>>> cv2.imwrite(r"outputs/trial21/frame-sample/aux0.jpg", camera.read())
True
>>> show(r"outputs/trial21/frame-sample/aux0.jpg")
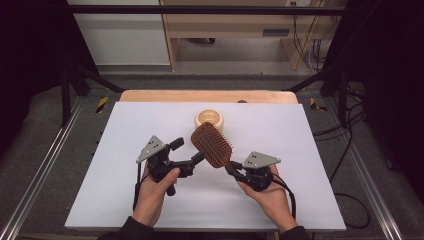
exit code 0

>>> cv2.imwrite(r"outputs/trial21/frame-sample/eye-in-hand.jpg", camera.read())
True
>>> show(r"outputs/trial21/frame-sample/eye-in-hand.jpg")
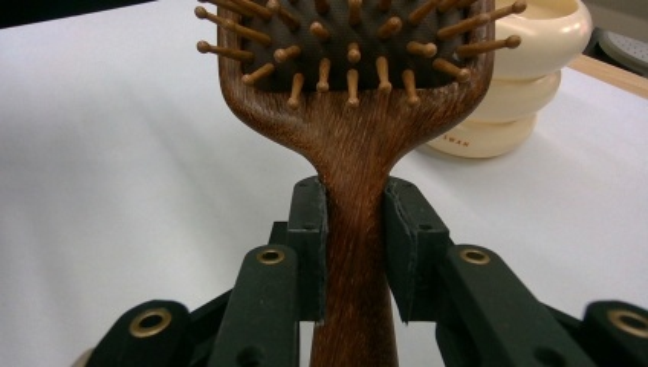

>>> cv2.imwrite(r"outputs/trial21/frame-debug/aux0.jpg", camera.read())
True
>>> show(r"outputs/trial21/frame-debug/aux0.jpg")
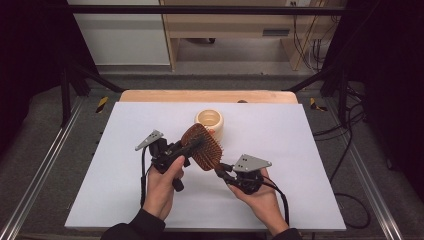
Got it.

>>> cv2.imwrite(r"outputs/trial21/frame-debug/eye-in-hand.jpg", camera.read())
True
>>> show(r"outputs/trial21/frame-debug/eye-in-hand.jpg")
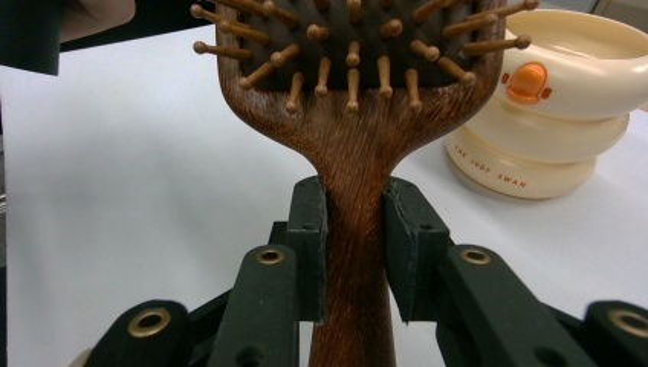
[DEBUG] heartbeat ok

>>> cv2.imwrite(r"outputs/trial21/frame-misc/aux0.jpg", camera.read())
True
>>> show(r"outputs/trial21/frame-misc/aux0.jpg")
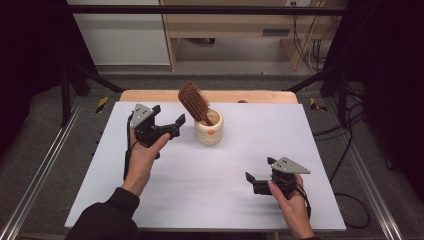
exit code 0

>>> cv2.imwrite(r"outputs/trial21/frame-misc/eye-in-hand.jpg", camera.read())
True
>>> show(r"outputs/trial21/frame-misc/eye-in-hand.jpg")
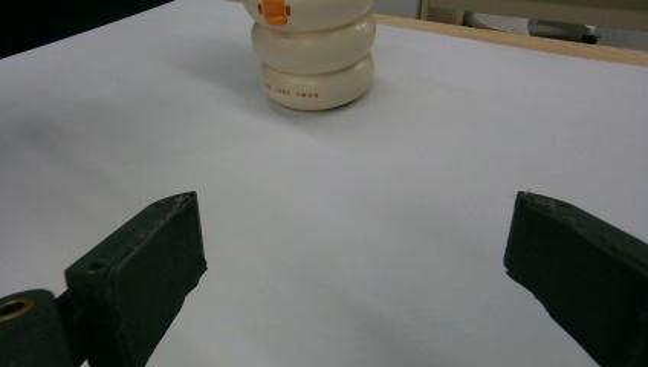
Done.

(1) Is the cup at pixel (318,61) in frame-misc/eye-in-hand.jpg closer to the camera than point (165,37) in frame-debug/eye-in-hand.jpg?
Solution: yes
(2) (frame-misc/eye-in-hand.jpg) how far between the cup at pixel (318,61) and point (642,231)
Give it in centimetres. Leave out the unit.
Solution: 22.1
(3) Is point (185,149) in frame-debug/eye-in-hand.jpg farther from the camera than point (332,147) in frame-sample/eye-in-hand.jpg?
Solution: yes
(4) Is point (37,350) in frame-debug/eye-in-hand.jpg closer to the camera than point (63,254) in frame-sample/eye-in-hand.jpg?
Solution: yes
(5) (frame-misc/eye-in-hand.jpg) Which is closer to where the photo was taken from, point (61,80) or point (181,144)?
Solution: point (181,144)
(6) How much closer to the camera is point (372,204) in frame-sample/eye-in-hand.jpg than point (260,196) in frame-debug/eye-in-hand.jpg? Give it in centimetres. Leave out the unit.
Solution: 15.3
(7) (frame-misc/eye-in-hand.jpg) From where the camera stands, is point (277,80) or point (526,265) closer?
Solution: point (526,265)
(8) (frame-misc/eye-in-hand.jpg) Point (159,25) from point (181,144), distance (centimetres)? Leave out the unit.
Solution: 32.4
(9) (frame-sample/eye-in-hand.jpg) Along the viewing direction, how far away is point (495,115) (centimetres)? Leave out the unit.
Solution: 21.6
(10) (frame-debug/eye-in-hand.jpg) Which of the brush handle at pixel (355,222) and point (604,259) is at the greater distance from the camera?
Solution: point (604,259)
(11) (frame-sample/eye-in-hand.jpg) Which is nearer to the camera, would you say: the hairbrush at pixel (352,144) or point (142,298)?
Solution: hairbrush at pixel (352,144)
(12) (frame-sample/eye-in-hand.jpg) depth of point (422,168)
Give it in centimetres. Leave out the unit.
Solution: 24.3
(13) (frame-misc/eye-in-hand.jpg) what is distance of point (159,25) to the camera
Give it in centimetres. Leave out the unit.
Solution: 48.4
